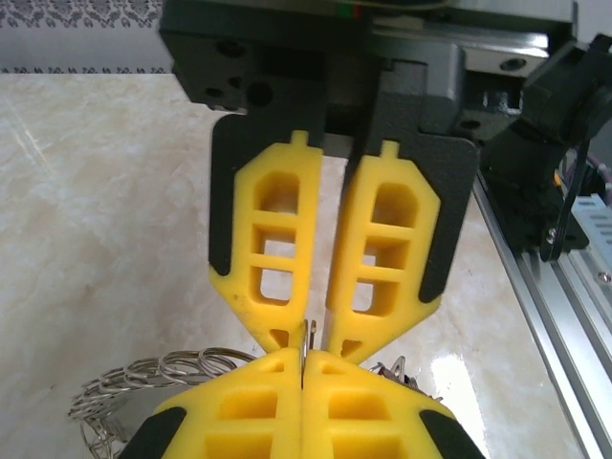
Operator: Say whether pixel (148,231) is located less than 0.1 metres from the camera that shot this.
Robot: No.
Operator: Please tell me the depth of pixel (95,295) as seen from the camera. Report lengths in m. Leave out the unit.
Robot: 0.312
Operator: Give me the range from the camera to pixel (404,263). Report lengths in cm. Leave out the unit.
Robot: 9.1
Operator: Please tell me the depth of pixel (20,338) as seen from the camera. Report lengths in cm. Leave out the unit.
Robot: 28.7
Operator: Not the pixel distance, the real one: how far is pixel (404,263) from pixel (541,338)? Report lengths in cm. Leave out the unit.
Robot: 26.3
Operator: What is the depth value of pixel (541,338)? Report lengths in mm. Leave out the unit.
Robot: 286
